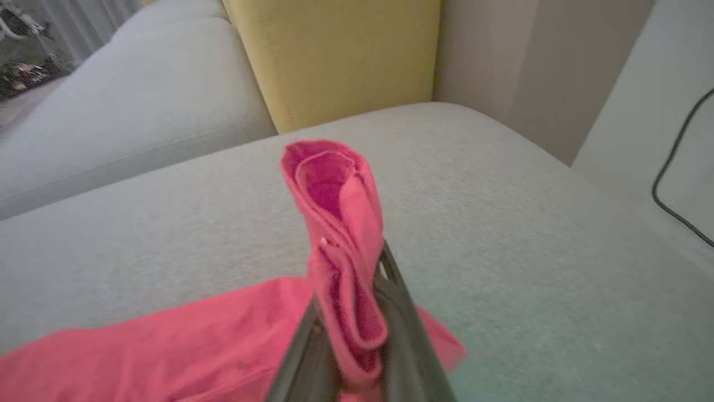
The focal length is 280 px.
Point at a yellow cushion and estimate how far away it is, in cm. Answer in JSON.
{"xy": [341, 52], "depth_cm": 41.2}
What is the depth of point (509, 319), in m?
0.178
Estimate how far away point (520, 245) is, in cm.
21.4
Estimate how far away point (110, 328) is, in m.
0.177
